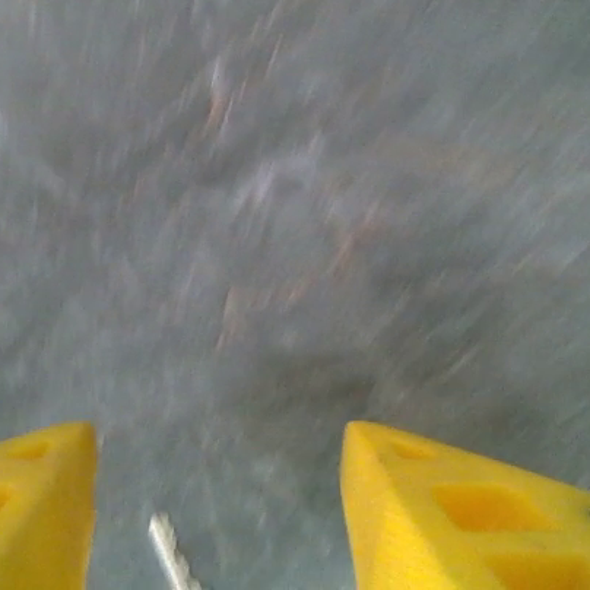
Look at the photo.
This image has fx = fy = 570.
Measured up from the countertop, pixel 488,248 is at 0.000 metres.
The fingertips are 0.043 metres off the countertop.
